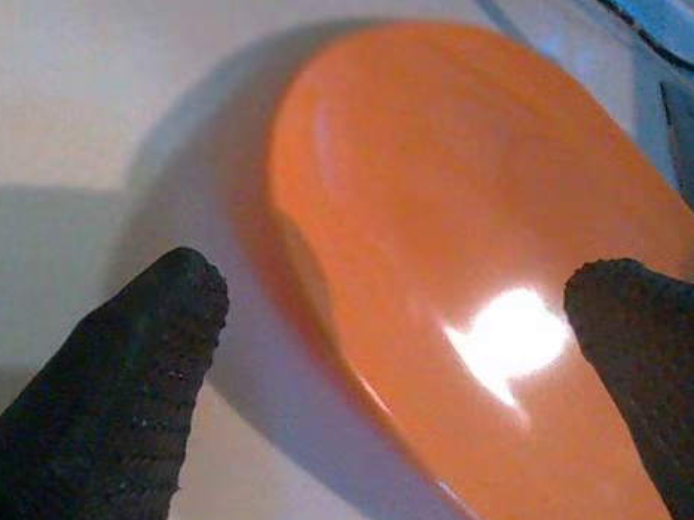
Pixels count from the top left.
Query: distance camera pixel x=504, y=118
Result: 22.9 cm
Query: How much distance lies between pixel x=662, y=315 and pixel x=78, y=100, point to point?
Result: 12.9 cm
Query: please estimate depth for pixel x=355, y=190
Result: 16.5 cm
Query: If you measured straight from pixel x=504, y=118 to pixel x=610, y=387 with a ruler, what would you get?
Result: 15.7 cm
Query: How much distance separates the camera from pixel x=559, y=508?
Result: 14.0 cm
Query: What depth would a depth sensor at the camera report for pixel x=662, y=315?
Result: 8.0 cm
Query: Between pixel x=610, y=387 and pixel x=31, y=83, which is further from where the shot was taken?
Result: Pixel x=31, y=83
